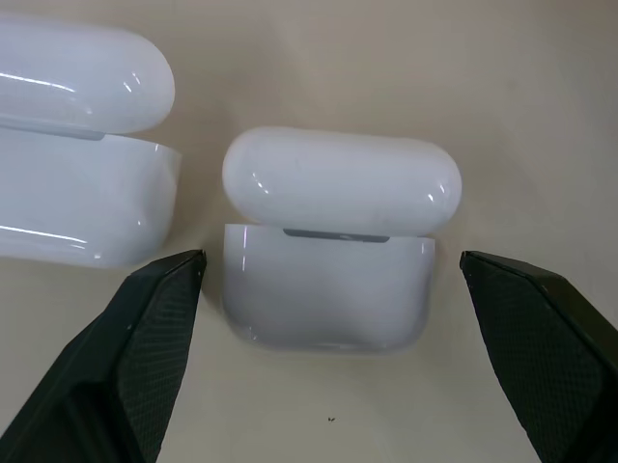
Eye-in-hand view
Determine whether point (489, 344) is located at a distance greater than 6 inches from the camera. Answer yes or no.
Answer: No
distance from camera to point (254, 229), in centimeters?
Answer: 8.8 centimeters
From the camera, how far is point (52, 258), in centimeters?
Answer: 8.2 centimeters
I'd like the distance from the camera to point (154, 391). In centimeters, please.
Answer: 6.6 centimeters
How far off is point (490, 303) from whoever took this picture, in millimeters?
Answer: 87 millimeters
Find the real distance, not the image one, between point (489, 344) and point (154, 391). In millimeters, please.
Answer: 73 millimeters
